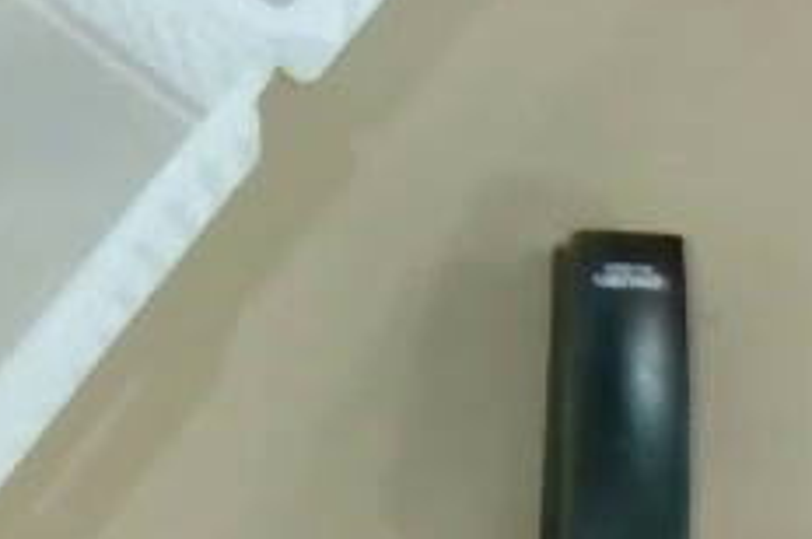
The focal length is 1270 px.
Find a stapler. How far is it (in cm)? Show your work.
Position in the image: (614, 509)
Opposite edges: (544, 464), (687, 471)
Size in pixels = √((687 - 544)² + (471 - 464)²) = 143 px
Real size ≈ 3.3 cm
Distance = focal length × real size / size in pixels = 1270 × 3.3 / 143 = 29.3 cm
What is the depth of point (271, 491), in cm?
32.9
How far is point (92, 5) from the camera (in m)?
0.328
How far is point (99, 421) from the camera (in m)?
0.333
